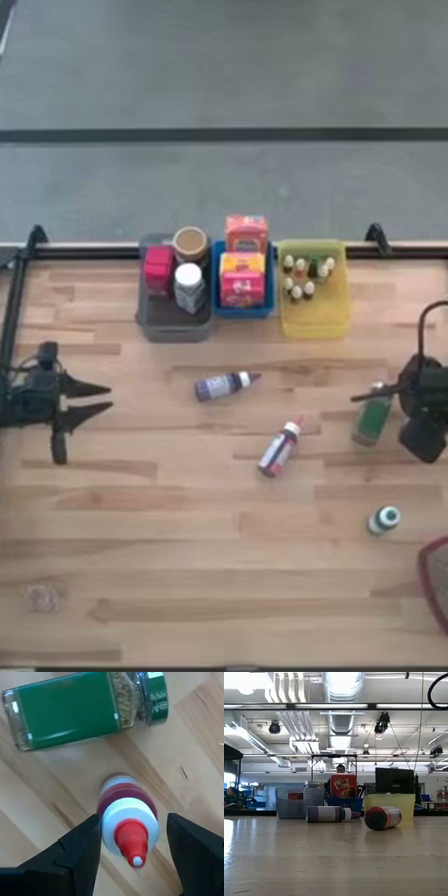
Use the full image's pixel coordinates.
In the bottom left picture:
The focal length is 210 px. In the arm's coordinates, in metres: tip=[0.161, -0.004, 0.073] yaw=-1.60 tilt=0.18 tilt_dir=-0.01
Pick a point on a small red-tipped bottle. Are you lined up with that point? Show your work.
Small red-tipped bottle: at (129, 829)
Going straight down, the gripper lands at: (138, 825)
Error right in the picture: about -0.005 m
Error up in the picture: about 0.003 m
Picture right, in the arm's axes = (cos(yaw), sin(yaw)) = (cos(-1.60), sin(-1.60)) = (-0.029, -1.000)
Picture up, in the arm's axes = (-sin(yaw), cos(yaw)) = (1.000, -0.029)
Move = error right * picture right + error up * picture up = -0.005 * (-0.029, -1.000) + 0.003 * (1.000, -0.029) = (0.003, 0.005) m
New position = tip + move = (0.161, -0.004) + (0.003, 0.005) = (0.164, 0.001) m
Distance to move = sqrt(0.003^2 + 0.005^2) = 0.006 m
Lined up (within 0.02 m)? 0.006 < 0.02, so yes
